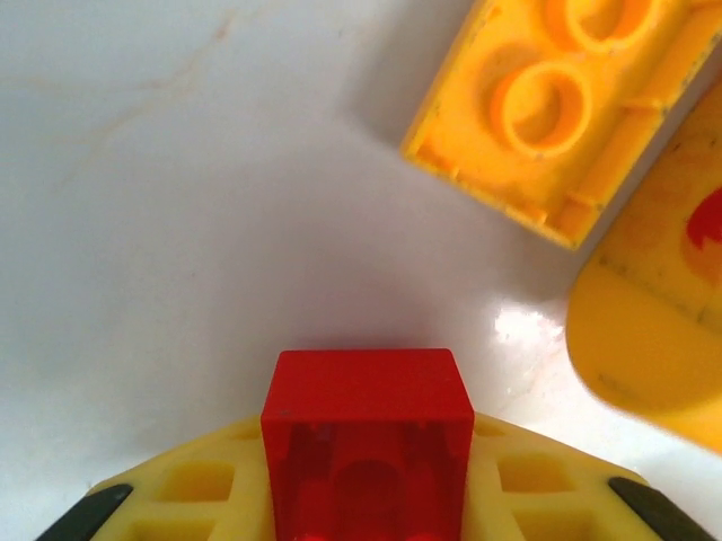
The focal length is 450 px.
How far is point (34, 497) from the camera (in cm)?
9.8
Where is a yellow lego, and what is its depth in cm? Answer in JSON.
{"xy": [553, 92], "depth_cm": 6.5}
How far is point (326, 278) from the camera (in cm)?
8.4
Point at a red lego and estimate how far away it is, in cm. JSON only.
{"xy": [367, 428], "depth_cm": 6.5}
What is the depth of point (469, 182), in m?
0.071
